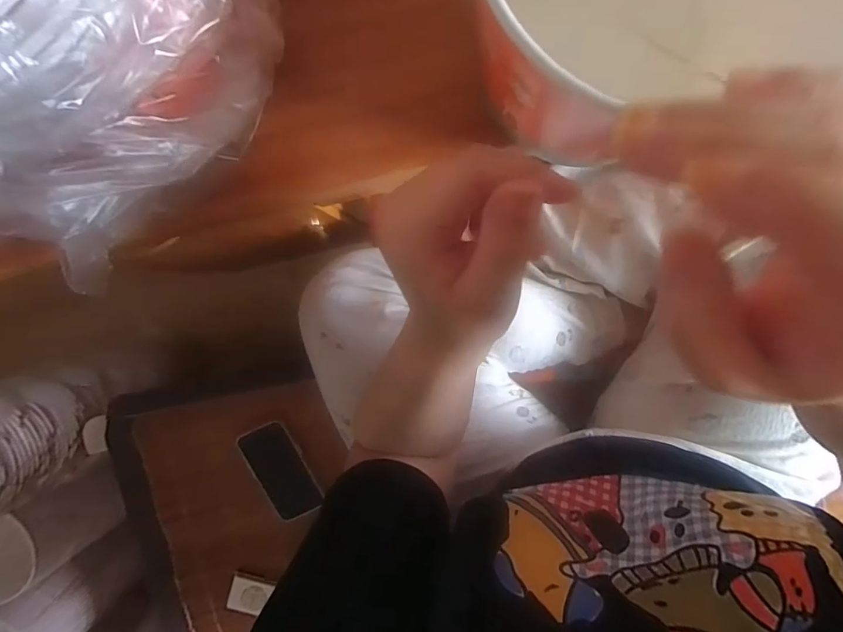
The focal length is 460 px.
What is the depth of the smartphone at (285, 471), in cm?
68.0
